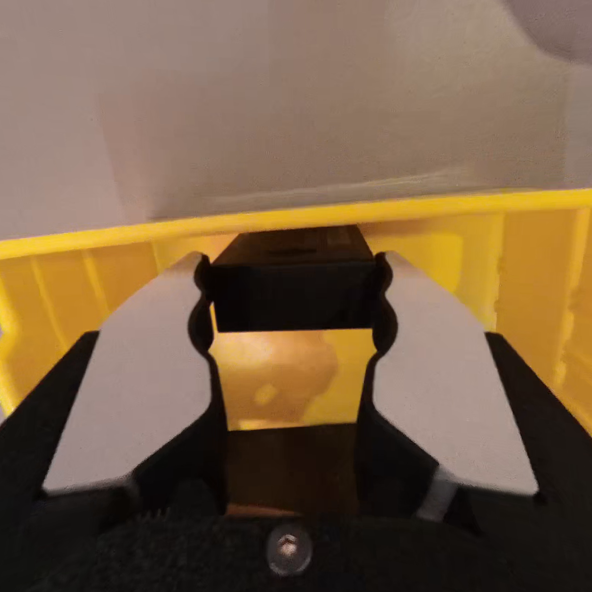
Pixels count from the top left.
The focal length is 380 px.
Input: Which object has the greater depth, the spot at pixel column 124, row 210 or the spot at pixel column 379, row 335?
Output: the spot at pixel column 124, row 210
Input: depth check: the spot at pixel column 106, row 546 vs the spot at pixel column 165, row 380, which is farther
Output: the spot at pixel column 165, row 380
Input: How far away from the viewer does the spot at pixel column 161, row 2 sit? No need to be exact. Say it as you would aloud.
Output: seventeen centimetres
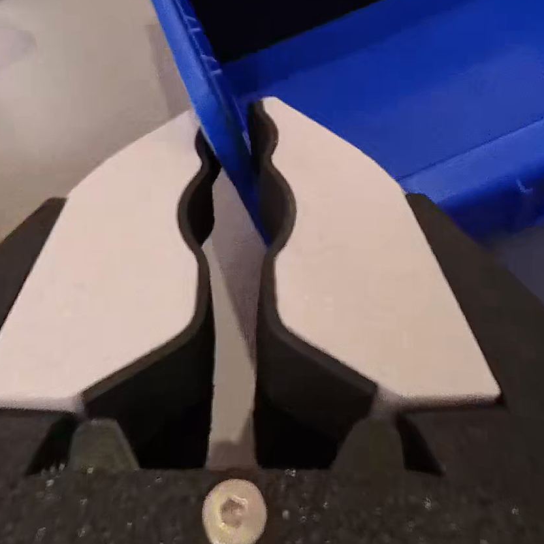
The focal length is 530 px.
Input: Which object has the greater depth, the spot at pixel column 93, row 95 or the spot at pixel column 49, row 369?
Output: the spot at pixel column 93, row 95
Input: depth check: the spot at pixel column 24, row 0 vs the spot at pixel column 452, row 83, which is farther
Output: the spot at pixel column 24, row 0
Input: How far away from the viewer does the spot at pixel column 388, row 55 sit? No need to be exact. Say it as you would aloud.
Output: twenty-two centimetres
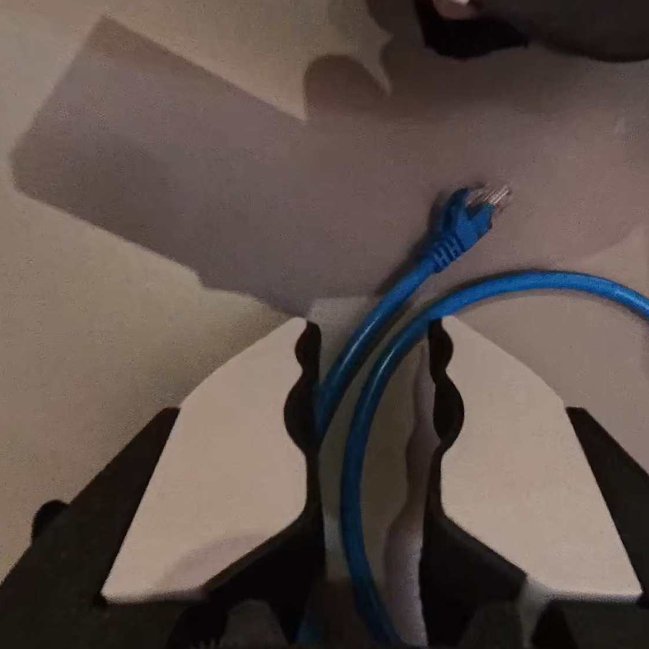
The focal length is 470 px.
Input: Which object has the greater depth, the spot at pixel column 198, row 193 or the spot at pixel column 176, row 523?
Output: the spot at pixel column 198, row 193
Input: depth check: the spot at pixel column 402, row 600 vs the spot at pixel column 630, row 84, which is farther
Output: the spot at pixel column 630, row 84
Input: How far away from the viewer does the spot at pixel column 118, row 466 sit? No need to be exact. Say it as you would aloud.
Output: eight centimetres
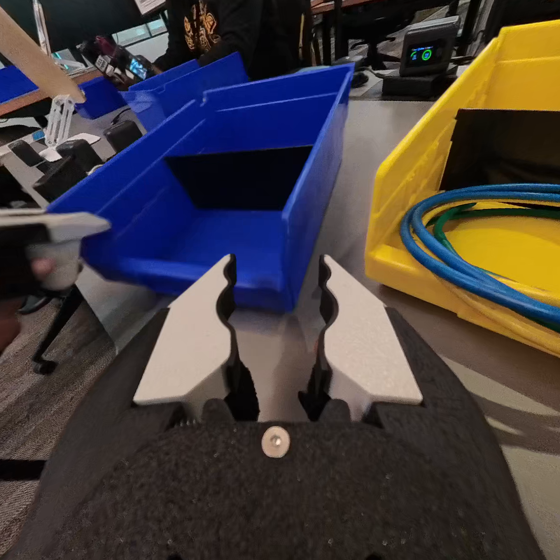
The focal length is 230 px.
Input: Which object has the greater depth, the spot at pixel column 320, row 16 or the spot at pixel column 0, row 273?
Output: the spot at pixel column 320, row 16
Input: depth check: the spot at pixel column 124, row 268 vs the spot at pixel column 301, row 223, which is farther
Output: the spot at pixel column 124, row 268
Input: How far away from the viewer does the spot at pixel column 303, row 160 sit? No need to be exact. Say it as you would aloud.
Output: twenty-three centimetres
